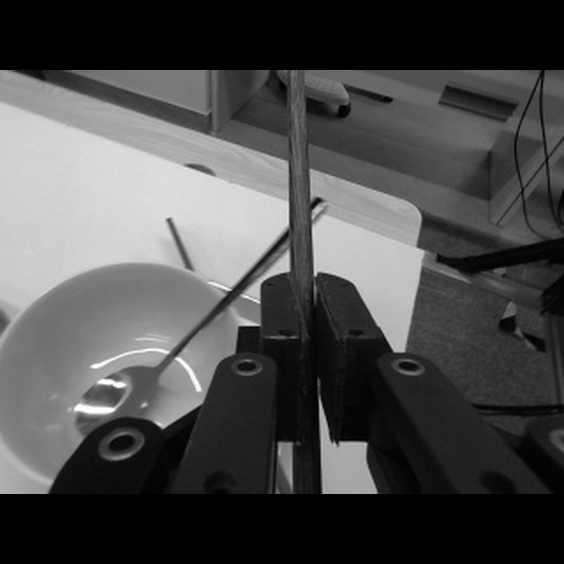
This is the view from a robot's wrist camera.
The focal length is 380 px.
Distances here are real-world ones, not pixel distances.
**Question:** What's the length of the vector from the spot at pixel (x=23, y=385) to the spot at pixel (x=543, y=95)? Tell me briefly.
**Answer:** It comes to 1.350 metres.

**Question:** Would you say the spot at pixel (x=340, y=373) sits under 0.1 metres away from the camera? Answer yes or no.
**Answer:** Yes.

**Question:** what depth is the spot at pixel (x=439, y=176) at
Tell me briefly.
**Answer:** Estimated at 1.554 metres.

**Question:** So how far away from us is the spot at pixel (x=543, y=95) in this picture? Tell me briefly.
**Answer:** 1.069 metres, roughly.

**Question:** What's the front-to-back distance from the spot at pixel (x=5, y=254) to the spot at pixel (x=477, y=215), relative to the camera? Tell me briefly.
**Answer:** Estimated 1.133 metres.

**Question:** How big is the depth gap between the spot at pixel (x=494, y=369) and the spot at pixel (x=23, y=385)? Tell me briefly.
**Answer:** Looks like 0.838 metres.

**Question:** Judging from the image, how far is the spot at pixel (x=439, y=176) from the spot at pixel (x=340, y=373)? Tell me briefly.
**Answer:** approx 1.661 metres

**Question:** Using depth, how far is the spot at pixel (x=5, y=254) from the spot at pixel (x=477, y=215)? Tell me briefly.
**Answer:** Looks like 1.483 metres.

